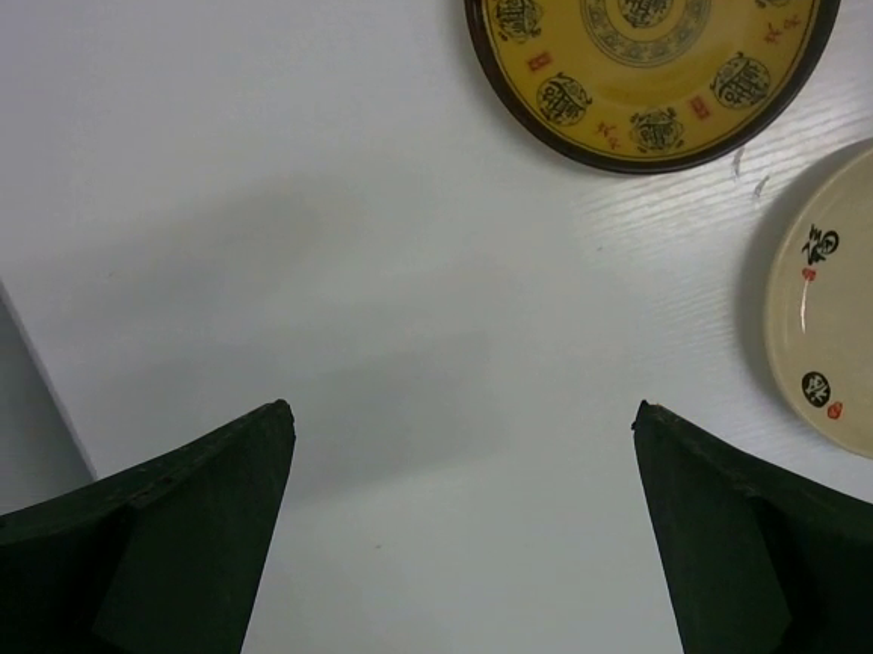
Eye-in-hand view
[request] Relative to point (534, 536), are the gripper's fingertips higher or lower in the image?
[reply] higher
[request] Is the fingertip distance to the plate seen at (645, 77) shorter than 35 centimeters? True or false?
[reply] true
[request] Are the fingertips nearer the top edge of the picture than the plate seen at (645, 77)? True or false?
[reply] false
